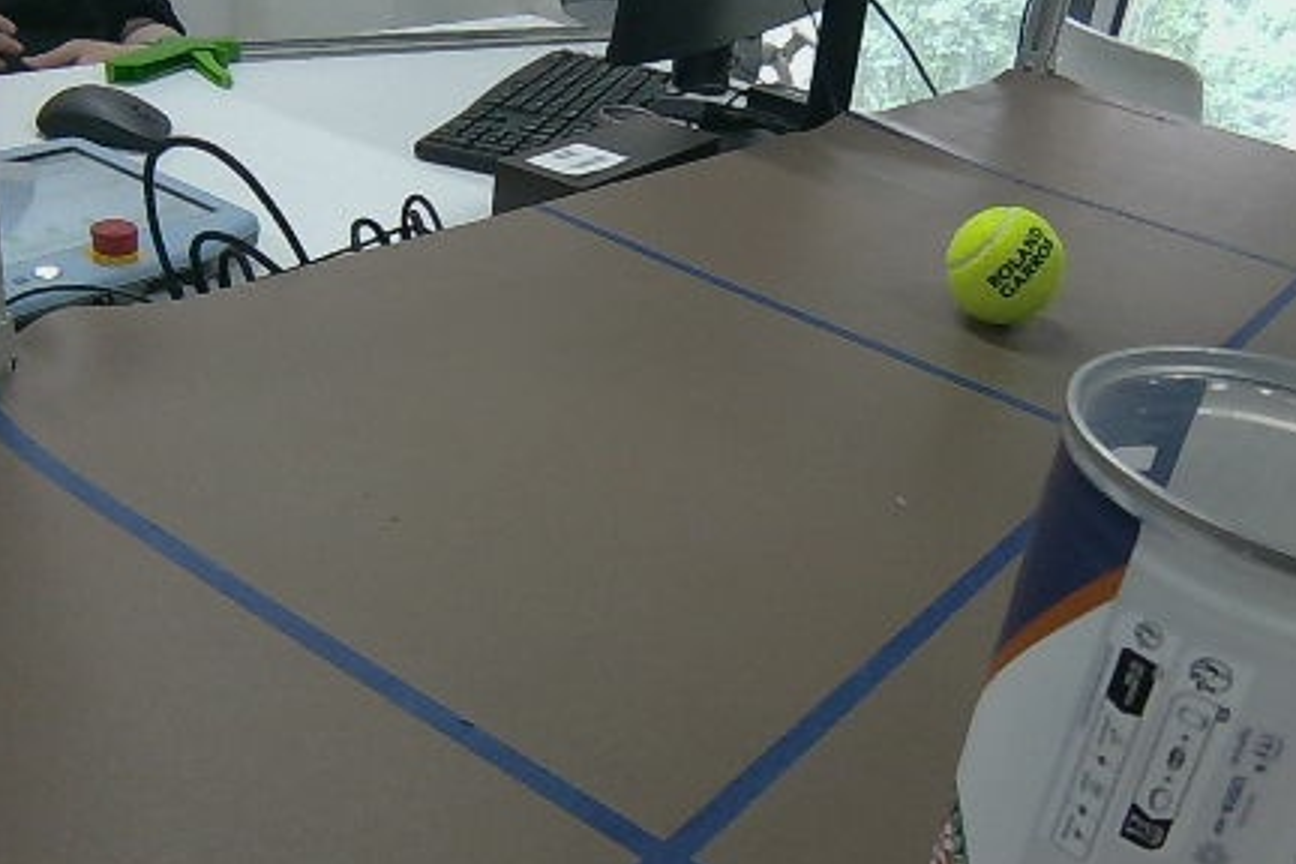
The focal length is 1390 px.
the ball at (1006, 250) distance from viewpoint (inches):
31.2
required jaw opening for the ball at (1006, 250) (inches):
2.6
